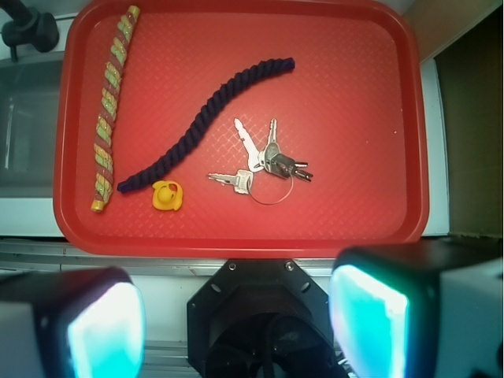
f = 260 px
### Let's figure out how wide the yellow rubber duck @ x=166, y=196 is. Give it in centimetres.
3.1 centimetres

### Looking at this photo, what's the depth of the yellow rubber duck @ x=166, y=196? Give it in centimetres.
26.6 centimetres

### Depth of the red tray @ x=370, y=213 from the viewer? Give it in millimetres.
283 millimetres

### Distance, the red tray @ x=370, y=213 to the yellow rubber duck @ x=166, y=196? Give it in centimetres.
22.1 centimetres

